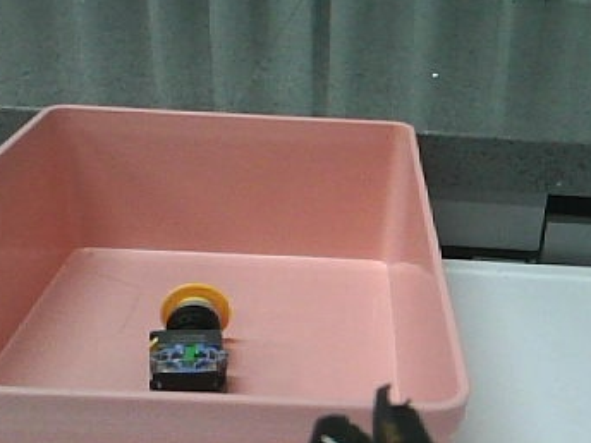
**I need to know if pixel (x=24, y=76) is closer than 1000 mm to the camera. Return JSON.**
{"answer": true}

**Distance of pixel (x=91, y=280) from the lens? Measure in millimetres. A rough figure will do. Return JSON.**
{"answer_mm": 557}

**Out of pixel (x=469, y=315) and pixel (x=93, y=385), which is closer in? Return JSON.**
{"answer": "pixel (x=93, y=385)"}

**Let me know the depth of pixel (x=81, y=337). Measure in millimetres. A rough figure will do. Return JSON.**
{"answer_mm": 496}

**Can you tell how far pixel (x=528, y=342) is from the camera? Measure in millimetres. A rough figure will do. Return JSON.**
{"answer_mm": 500}

